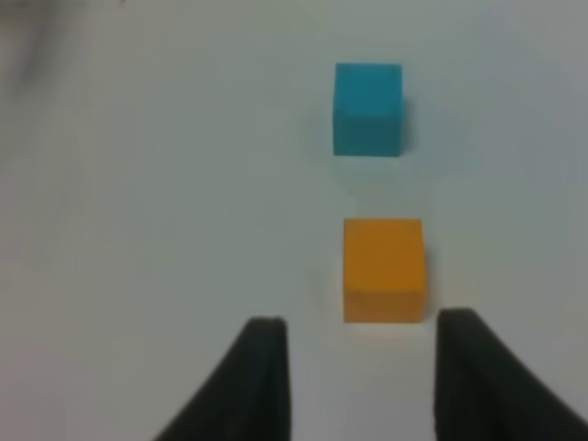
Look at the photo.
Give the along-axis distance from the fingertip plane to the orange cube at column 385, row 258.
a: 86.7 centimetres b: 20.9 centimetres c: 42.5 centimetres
b: 20.9 centimetres
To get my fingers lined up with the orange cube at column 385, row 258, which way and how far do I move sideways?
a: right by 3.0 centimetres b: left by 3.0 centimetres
a: right by 3.0 centimetres
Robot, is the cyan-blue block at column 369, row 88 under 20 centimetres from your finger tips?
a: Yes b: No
b: No
